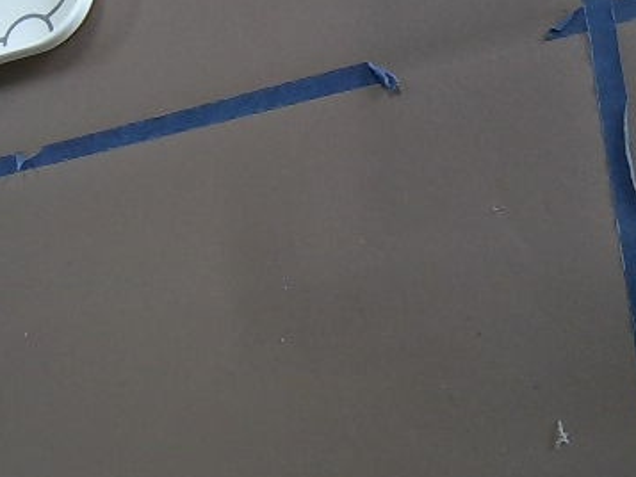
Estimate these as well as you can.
From the viewpoint of this photo, the spot at (91, 196) is 383 mm away.
As the crow flies, the spot at (549, 255) to the spot at (394, 349) is 68 mm.
The camera sees the spot at (549, 255) at a depth of 295 mm.
Along the camera's viewing axis, the spot at (394, 349) is 314 mm out.
